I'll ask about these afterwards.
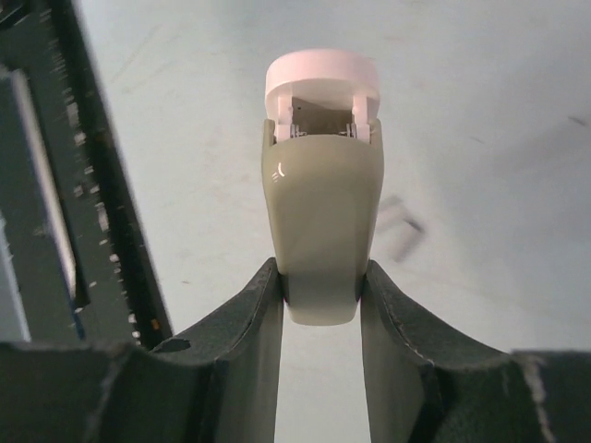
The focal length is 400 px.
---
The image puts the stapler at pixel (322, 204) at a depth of 9.2 cm.
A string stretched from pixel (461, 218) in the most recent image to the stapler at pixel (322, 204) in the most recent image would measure 17.8 cm.
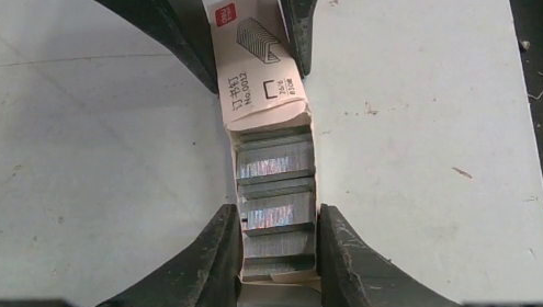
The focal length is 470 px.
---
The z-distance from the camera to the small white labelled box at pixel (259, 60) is 16.4 cm.
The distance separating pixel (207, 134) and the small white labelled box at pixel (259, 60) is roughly 3.6 cm.
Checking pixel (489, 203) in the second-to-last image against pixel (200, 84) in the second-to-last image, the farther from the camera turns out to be pixel (200, 84) in the second-to-last image.
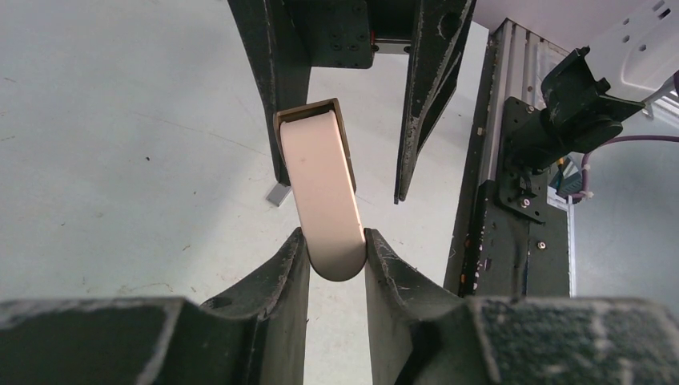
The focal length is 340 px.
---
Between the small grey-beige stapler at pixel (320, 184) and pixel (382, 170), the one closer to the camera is the small grey-beige stapler at pixel (320, 184).
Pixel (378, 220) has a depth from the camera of 36.8 cm.
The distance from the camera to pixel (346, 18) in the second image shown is 19.8 cm.
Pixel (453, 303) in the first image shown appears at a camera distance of 24.4 cm.
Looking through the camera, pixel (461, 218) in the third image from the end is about 24.2 cm away.
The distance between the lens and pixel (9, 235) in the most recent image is 26.7 cm.
